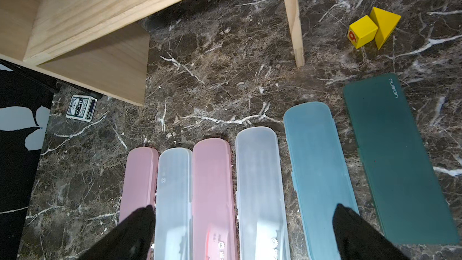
In image terms, the vertical direction the dark green case near (410, 202) must move to reach the yellow block near (362, 29) is up.
Direction to move the gripper sideways, away from the dark green case near (410, 202): left.
To avoid the yellow block near (362, 29), the gripper should sidestep left.
